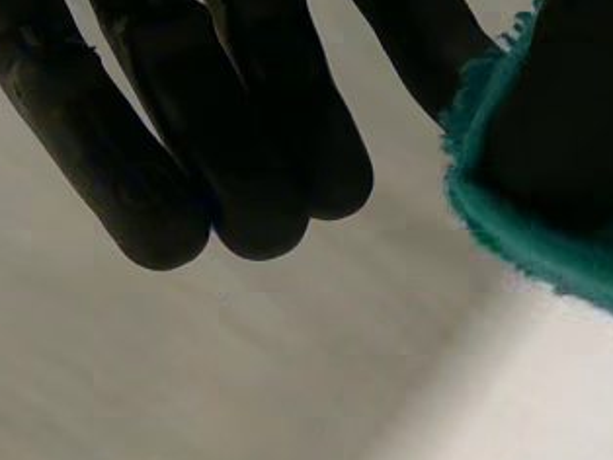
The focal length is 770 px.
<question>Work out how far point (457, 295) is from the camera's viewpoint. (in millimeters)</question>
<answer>592 mm</answer>
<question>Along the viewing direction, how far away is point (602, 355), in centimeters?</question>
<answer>49.1 cm</answer>
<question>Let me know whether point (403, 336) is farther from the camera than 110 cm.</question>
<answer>no</answer>
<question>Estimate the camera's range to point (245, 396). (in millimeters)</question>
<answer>538 mm</answer>
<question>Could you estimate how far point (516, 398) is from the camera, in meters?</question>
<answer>0.541 m</answer>
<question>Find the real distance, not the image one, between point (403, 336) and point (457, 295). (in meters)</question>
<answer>0.056 m</answer>
